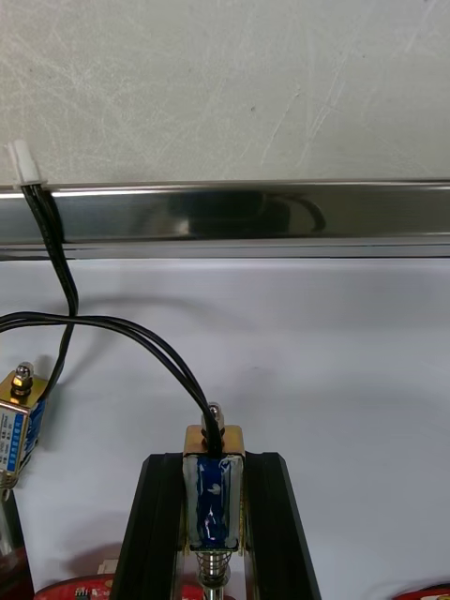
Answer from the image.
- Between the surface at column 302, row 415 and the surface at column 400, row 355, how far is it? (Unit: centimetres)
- About 3.9 centimetres
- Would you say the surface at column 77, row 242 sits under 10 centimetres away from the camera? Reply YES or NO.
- YES
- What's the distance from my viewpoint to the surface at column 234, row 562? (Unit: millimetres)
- About 151 millimetres
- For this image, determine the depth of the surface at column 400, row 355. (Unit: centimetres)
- About 12.2 centimetres
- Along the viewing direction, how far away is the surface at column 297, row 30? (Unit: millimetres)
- About 93 millimetres
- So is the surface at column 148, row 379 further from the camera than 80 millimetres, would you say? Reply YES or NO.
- YES
